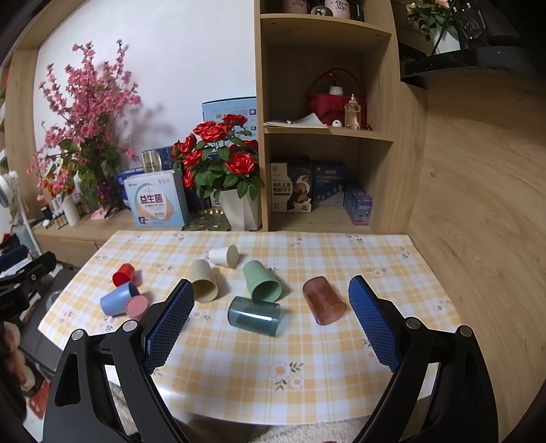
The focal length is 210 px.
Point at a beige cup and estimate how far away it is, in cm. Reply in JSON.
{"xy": [201, 277], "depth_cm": 44.6}
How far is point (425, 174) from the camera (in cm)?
54.5
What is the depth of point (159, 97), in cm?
82.4
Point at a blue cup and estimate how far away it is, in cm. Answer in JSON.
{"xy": [112, 303], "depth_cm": 37.9}
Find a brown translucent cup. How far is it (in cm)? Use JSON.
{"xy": [327, 306], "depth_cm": 37.6}
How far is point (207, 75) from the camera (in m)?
0.769
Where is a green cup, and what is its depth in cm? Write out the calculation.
Pixel: (256, 279)
Edges: (249, 293), (270, 272)
Size in pixels = sqrt((270 - 249)^2 + (293 - 272)^2) = 30 px
Physical size: about 6.6 cm
Depth = focal length * physical size / size in pixels = 210 * 6.6 / 30 = 46.2 cm
